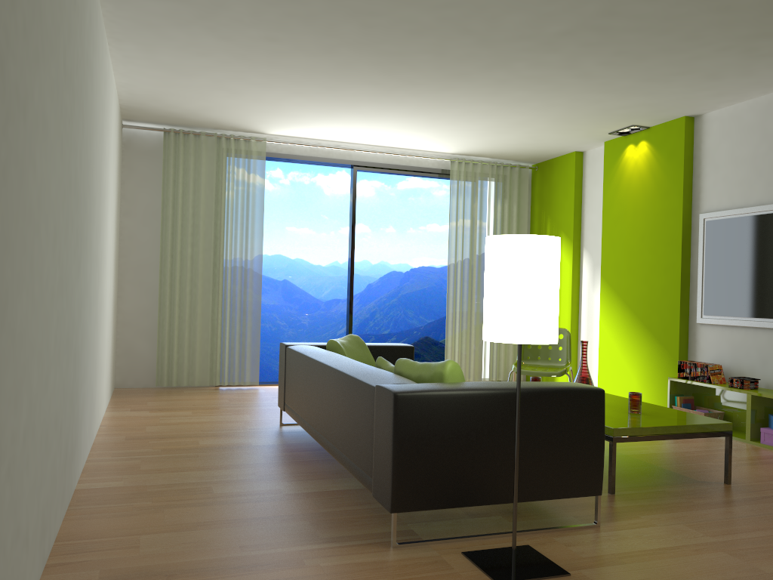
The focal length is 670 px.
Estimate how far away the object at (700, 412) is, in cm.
548.1
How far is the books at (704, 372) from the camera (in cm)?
546.5
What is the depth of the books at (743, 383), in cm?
508.0
